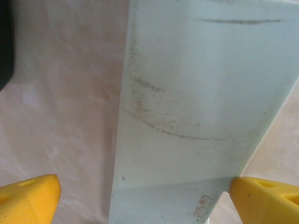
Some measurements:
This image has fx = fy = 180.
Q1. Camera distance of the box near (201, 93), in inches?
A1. 3.3 inches

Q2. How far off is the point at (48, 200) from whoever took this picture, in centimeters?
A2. 8.4 centimeters

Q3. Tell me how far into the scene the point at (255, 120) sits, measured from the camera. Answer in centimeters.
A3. 8.4 centimeters

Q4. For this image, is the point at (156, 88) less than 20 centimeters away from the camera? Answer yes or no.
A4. Yes

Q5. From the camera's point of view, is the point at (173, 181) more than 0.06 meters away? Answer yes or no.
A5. Yes

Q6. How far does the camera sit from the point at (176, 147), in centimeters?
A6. 9.9 centimeters

